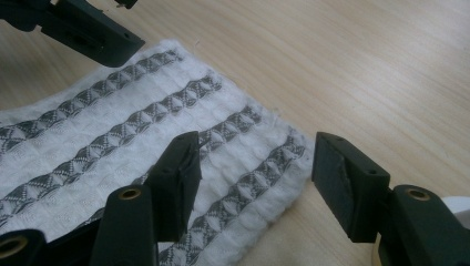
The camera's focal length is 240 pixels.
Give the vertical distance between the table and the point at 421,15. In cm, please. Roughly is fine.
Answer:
Approximately 0 centimeters.
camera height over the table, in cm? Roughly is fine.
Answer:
Approximately 12 centimeters.
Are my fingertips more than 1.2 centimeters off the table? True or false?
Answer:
True.
